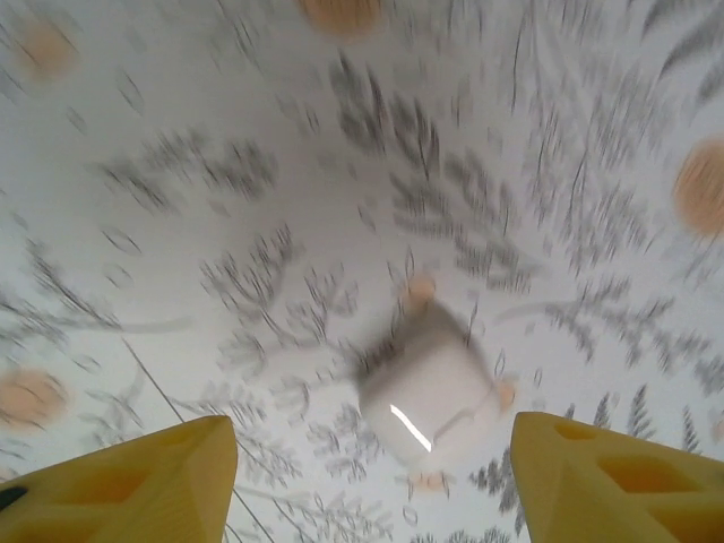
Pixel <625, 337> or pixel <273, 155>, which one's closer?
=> pixel <273, 155>
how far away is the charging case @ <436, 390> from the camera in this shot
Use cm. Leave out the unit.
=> 15.0
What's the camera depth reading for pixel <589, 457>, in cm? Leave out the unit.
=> 7.0
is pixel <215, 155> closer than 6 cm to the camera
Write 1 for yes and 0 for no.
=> 0
